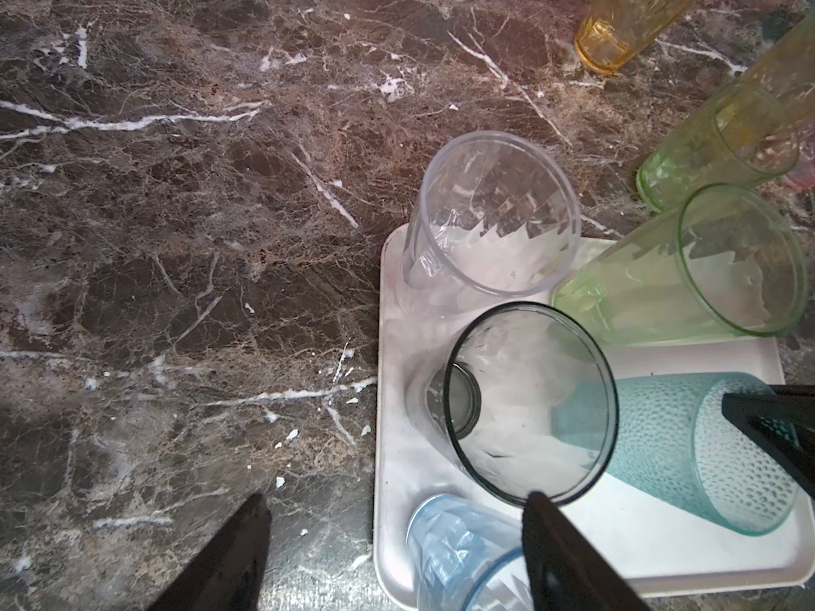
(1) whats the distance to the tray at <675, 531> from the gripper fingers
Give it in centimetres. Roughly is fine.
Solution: 34
